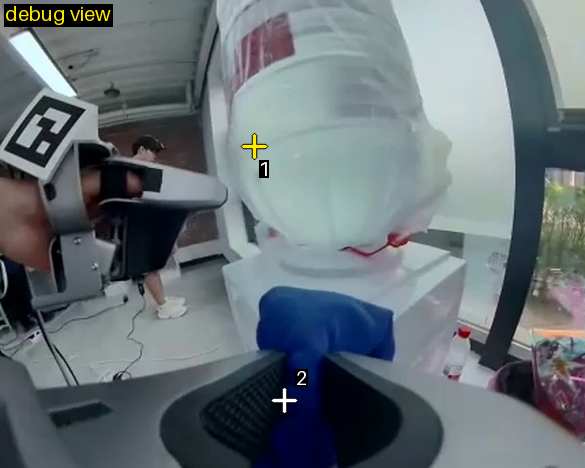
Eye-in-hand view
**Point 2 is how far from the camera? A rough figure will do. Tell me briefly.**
9 centimetres from the camera.

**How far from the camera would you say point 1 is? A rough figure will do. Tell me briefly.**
About 21 centimetres.

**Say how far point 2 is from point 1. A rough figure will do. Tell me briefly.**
I'd say 22 centimetres.

